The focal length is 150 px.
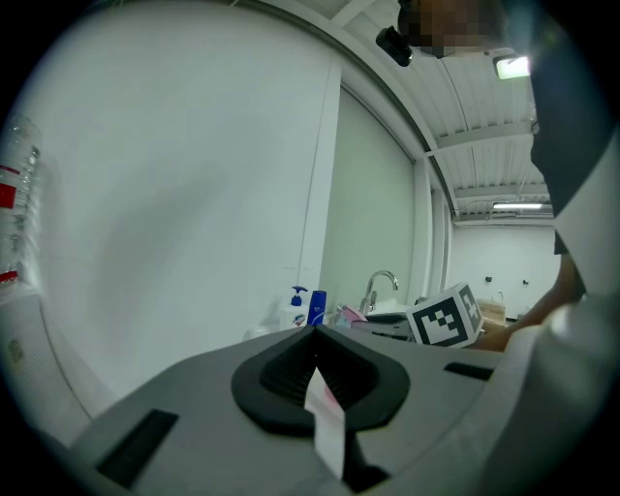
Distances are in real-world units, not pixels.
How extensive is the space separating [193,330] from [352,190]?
1012 mm

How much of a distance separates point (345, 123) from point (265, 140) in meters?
0.83

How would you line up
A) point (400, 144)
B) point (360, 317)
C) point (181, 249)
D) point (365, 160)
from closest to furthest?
1. point (360, 317)
2. point (181, 249)
3. point (365, 160)
4. point (400, 144)

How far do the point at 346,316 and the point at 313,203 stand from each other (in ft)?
1.27

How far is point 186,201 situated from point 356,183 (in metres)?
0.92

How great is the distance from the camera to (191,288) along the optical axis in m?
0.30

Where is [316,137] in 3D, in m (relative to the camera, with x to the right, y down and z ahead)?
(0.019, -0.464, 0.517)

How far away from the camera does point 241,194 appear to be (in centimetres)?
37.5

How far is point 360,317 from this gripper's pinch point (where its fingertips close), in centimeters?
18.7

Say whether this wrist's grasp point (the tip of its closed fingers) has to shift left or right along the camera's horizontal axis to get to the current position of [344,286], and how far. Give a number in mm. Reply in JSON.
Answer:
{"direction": "right", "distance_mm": 186}

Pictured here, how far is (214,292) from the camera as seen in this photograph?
339 mm

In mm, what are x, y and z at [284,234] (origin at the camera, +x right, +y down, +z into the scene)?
(-86, -45, 455)

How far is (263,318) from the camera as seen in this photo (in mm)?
416

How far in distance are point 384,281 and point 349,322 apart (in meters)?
1.02

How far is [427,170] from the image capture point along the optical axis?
5.218 ft

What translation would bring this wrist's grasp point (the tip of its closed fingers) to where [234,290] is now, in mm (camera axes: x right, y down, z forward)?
(-221, 60, 261)

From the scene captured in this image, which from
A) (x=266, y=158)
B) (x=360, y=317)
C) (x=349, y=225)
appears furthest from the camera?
(x=349, y=225)

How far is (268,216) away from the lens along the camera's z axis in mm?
424

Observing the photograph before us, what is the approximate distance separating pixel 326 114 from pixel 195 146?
0.59 meters

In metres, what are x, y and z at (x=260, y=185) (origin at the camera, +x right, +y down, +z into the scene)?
(-0.154, -0.191, 0.404)

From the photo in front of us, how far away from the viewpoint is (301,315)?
0.39m

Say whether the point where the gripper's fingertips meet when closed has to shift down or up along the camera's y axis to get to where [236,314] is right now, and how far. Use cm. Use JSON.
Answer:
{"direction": "down", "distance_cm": 13.3}

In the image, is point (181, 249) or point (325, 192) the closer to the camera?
point (181, 249)

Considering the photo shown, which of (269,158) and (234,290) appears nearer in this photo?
(234,290)

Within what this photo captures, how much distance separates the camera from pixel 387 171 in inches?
47.15

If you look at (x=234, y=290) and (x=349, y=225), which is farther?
(x=349, y=225)

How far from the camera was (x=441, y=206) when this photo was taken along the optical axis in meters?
2.09
